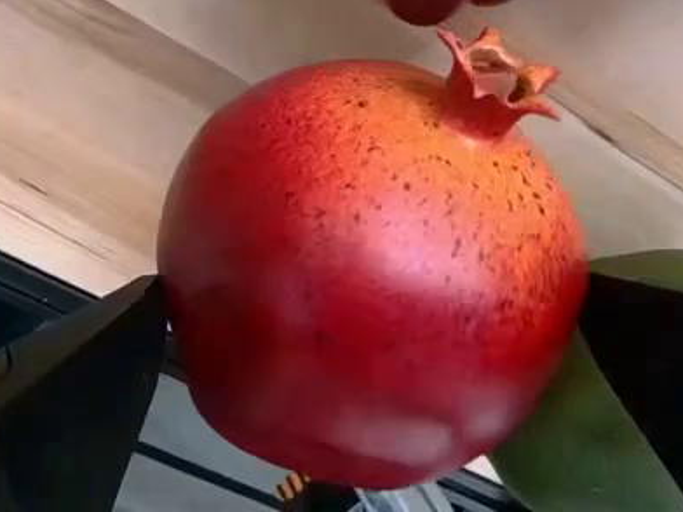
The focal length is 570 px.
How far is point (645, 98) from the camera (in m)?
0.130
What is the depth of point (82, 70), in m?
0.141
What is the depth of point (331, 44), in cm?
13.1
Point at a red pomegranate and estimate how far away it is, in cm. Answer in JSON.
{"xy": [375, 269], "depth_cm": 7.9}
